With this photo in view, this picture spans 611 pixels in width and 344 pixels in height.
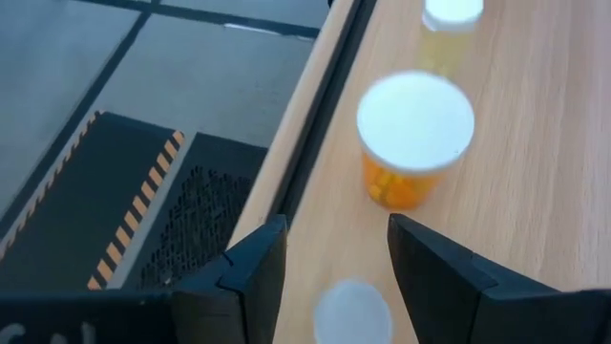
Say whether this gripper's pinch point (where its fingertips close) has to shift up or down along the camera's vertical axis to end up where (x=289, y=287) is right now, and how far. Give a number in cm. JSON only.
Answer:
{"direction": "down", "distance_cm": 4.0}

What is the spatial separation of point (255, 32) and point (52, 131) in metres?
1.042

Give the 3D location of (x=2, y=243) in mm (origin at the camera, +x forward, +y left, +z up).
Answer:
(1217, 1215, -270)

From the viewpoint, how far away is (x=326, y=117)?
224 mm

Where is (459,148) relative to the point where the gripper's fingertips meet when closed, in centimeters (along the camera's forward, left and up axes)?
(0.2, -4.5, 2.9)

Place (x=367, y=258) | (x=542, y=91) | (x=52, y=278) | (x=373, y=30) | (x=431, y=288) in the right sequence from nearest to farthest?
1. (x=431, y=288)
2. (x=367, y=258)
3. (x=542, y=91)
4. (x=373, y=30)
5. (x=52, y=278)

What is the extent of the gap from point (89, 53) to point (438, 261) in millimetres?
1994

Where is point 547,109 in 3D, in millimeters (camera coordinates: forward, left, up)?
(183, -143, 39)

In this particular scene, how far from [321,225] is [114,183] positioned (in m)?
1.321

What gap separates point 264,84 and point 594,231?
1.287 meters

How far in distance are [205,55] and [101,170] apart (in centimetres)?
67.8

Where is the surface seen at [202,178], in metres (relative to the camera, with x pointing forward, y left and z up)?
(0.557, 0.191, -0.006)

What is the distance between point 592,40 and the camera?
0.196 metres

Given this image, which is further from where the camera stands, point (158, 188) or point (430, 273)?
point (158, 188)

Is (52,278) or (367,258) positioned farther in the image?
(52,278)

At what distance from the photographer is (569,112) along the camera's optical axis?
0.180 m

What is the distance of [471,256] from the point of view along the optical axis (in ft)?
0.237

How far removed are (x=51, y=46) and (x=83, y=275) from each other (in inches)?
51.41

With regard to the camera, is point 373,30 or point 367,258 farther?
point 373,30

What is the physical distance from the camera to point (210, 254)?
19.71 inches

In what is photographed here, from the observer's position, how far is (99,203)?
1210 mm

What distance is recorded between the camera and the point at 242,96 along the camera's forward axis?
1318 millimetres

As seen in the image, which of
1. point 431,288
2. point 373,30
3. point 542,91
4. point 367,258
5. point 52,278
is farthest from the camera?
point 52,278

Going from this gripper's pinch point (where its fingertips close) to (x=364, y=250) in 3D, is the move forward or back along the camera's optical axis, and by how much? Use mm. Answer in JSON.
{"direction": "forward", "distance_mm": 56}

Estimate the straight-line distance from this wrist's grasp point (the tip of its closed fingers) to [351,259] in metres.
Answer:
0.063

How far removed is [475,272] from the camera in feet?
0.210

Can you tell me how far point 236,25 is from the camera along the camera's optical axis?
1.487 m
